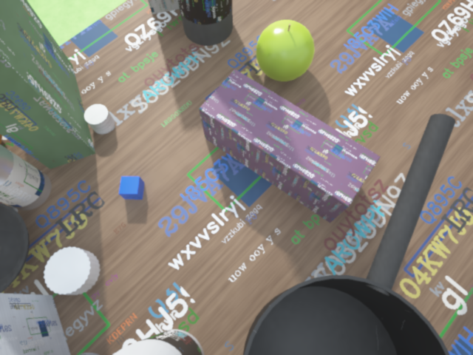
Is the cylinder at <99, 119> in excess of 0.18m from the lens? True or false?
True
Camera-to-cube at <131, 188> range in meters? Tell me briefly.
Roughly 0.387m.
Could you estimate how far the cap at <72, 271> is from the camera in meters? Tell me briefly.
Estimated at 0.350m.
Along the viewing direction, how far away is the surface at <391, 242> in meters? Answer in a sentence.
It's about 0.285m away.
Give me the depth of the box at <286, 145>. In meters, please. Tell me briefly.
Approximately 0.349m.
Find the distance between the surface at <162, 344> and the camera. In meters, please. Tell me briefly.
Close to 0.246m.
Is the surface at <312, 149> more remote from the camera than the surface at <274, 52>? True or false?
False
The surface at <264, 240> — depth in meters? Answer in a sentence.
It's about 0.386m away.
